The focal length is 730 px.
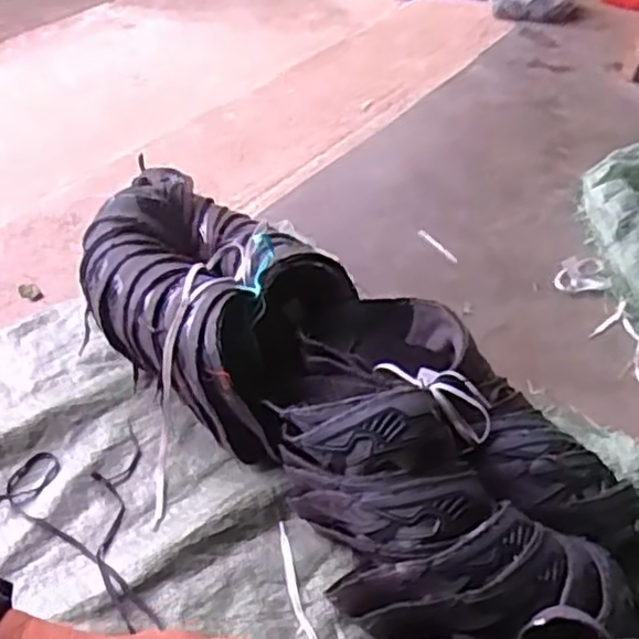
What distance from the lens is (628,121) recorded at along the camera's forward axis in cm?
200.2

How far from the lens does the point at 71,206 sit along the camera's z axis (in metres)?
1.49

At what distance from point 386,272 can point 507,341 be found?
10.49 inches

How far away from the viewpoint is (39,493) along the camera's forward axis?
91.5 cm

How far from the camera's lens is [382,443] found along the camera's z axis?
776 millimetres

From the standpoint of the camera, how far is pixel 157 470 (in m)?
0.97

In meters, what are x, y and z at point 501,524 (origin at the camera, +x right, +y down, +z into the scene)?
(0.188, 0.219, 0.774)

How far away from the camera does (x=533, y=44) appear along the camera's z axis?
234.1cm

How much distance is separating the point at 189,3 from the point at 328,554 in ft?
6.96

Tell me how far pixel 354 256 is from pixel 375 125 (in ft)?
1.92

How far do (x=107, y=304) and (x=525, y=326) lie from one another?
0.74m

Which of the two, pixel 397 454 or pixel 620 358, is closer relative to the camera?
pixel 397 454

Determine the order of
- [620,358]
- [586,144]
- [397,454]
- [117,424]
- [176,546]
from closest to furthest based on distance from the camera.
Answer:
[397,454], [176,546], [117,424], [620,358], [586,144]

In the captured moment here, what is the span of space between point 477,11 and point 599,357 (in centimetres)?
166.9

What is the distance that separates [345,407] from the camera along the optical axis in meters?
0.81

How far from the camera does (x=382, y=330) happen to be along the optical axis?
3.476 feet

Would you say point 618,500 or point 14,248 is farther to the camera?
point 14,248

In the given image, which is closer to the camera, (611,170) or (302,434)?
(302,434)

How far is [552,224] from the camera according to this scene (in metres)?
1.57

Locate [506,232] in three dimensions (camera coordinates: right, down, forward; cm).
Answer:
(37.1, -17.0, 155.1)

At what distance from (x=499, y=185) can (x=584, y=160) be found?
257mm

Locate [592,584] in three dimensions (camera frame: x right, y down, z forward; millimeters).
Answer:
(282, 280, 775)

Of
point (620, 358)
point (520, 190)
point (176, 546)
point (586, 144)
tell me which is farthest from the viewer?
point (586, 144)
